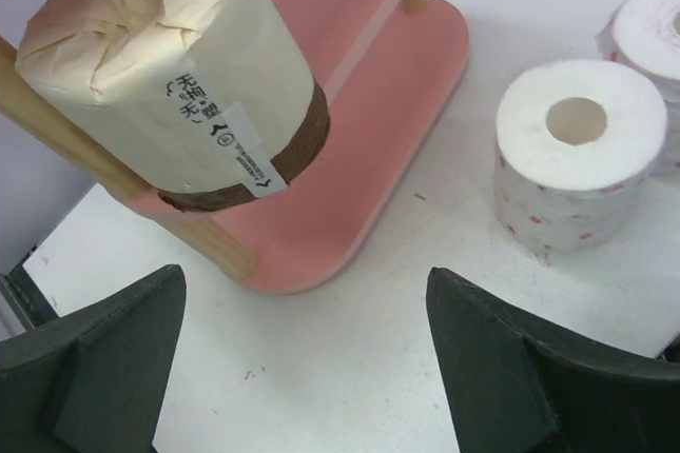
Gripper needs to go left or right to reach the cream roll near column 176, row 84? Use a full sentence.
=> In the photo, the cream roll near column 176, row 84 is found to the left of the gripper.
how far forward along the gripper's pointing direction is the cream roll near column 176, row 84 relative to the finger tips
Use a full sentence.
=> For the fingertips to be even with the cream roll near column 176, row 84, the arm must advance 7.9 cm.
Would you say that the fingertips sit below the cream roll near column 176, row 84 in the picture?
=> Yes.
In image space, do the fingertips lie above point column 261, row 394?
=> Yes.
